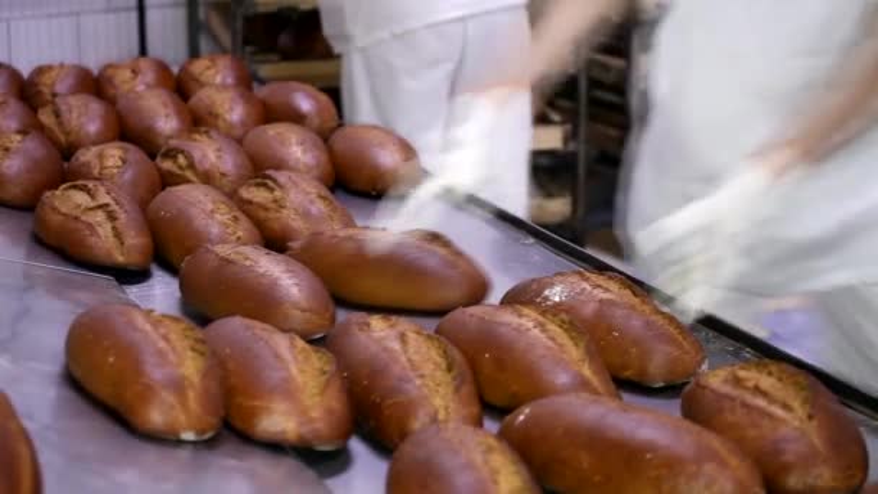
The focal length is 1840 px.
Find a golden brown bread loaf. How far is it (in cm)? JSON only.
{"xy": [618, 324], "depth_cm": 219.2}
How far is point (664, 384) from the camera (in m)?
2.182
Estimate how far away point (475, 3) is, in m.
3.117
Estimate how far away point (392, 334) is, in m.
2.104
